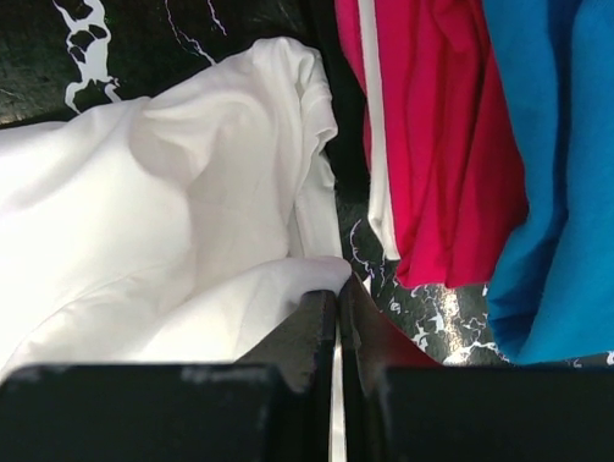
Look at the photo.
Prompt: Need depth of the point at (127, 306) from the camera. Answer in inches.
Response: 8.6

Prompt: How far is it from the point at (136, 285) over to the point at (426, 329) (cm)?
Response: 18.3

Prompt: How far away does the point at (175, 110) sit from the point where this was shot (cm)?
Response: 19.0

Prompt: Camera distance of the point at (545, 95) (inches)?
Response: 4.5

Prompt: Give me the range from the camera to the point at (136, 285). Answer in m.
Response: 0.214

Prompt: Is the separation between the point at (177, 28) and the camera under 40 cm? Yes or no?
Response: yes

